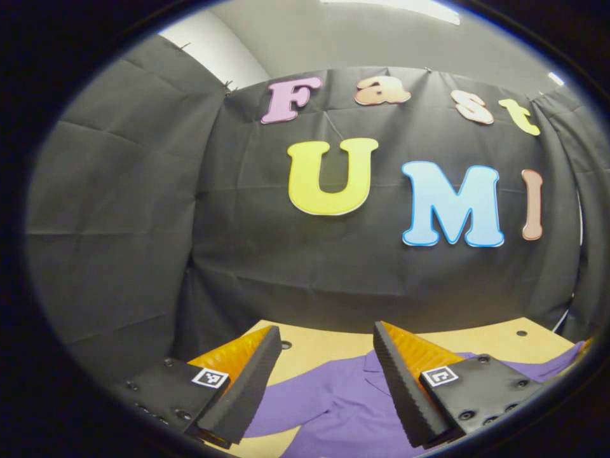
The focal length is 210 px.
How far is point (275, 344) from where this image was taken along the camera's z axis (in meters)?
0.13

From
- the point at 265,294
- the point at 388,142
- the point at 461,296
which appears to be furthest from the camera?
the point at 265,294

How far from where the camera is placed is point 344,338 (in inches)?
25.08

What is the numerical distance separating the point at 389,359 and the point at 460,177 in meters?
0.77

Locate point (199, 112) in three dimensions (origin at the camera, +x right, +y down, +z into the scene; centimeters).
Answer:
(-65.0, -77.9, 90.3)

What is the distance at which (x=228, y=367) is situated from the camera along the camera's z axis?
3.11 inches

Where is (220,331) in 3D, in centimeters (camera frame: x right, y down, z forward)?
(-47.5, 61.4, 90.1)

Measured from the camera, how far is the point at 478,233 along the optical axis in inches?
20.39

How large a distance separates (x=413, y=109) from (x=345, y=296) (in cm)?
93.5

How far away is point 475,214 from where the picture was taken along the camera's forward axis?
52.6 centimetres

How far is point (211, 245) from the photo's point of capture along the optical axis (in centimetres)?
91.0

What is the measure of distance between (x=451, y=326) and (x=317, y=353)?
21.00 inches

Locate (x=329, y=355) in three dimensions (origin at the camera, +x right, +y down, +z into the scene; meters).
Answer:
(0.066, 0.454, 0.526)

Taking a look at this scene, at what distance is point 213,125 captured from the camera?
3.398 feet

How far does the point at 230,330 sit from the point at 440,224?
42.70 inches

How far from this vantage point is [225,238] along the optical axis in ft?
2.90

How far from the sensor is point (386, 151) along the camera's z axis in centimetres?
69.0

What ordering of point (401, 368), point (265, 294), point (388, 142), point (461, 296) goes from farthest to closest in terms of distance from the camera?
point (265, 294)
point (388, 142)
point (461, 296)
point (401, 368)

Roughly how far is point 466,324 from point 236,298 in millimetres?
1008

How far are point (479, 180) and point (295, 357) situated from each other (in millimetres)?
944

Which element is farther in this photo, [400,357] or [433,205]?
[433,205]

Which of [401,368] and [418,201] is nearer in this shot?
[401,368]

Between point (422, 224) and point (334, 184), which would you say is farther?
point (334, 184)
